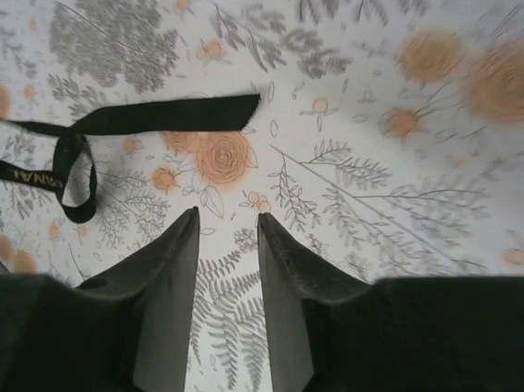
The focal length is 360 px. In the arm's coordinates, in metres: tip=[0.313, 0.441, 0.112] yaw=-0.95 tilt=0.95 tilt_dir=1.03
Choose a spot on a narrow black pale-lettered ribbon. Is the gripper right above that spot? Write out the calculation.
Narrow black pale-lettered ribbon: at (226, 114)
Going straight down, the gripper lands at: (303, 199)
Error right in the picture ≈ -0.056 m
Error up in the picture ≈ 0.058 m
Picture right, in the arm's axes = (cos(yaw), sin(yaw)) = (cos(-0.95), sin(-0.95)) = (0.582, -0.813)
Picture up, in the arm's axes = (-sin(yaw), cos(yaw)) = (0.813, 0.582)
Move = error right × picture right + error up × picture up = -0.056 × (0.582, -0.813) + 0.058 × (0.813, 0.582) = (0.015, 0.079) m
New position = tip + move = (0.313, 0.441) + (0.015, 0.079) = (0.328, 0.520) m
Length of the move = √(0.015² + 0.079²) = 0.080 m
Lined up (within 0.02 m)? 0.080 ≥ 0.02, so no
